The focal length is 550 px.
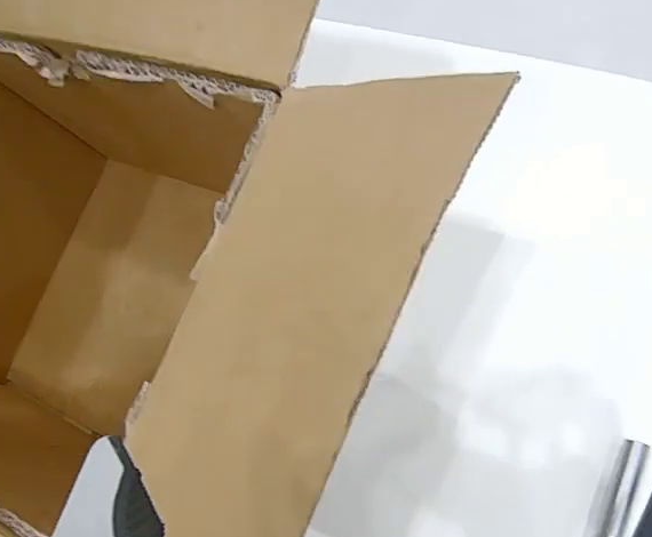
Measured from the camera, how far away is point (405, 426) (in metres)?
0.35

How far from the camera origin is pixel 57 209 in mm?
533

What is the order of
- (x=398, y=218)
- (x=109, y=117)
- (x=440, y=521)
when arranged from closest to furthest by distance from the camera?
(x=398, y=218), (x=440, y=521), (x=109, y=117)

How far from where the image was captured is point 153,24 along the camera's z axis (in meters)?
0.34

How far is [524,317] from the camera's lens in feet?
1.14

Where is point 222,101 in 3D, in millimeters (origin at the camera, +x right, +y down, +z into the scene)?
(-55, -84, 324)

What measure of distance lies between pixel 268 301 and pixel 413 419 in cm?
17.2

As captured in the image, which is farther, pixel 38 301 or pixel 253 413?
pixel 38 301

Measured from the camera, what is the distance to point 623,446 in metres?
0.28

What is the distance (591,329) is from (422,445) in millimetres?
133

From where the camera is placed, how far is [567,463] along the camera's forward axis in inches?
11.86

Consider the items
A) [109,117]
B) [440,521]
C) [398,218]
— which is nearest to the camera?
[398,218]

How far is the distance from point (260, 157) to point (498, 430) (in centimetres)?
21.1

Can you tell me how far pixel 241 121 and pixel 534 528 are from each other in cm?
29.1

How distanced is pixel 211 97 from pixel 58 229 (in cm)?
27.9

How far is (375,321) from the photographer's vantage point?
190 mm

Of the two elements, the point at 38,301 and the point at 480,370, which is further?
the point at 38,301

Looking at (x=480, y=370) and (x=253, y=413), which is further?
(x=480, y=370)

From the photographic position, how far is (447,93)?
0.21 meters

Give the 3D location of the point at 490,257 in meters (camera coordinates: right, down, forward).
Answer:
(0.108, -0.004, 0.373)

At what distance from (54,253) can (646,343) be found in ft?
1.62

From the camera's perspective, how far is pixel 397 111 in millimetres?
221

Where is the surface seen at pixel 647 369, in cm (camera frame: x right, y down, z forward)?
(19.2, 6.1, 30.2)
